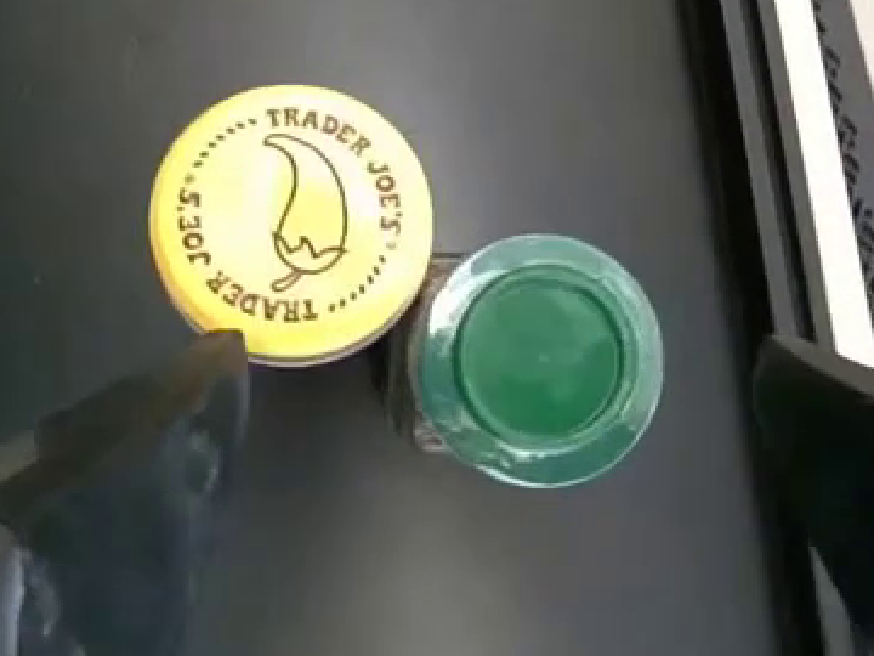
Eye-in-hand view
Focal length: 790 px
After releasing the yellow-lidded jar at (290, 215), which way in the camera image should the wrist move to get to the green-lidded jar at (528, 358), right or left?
right

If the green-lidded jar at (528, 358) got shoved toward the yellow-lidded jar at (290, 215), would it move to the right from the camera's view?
no

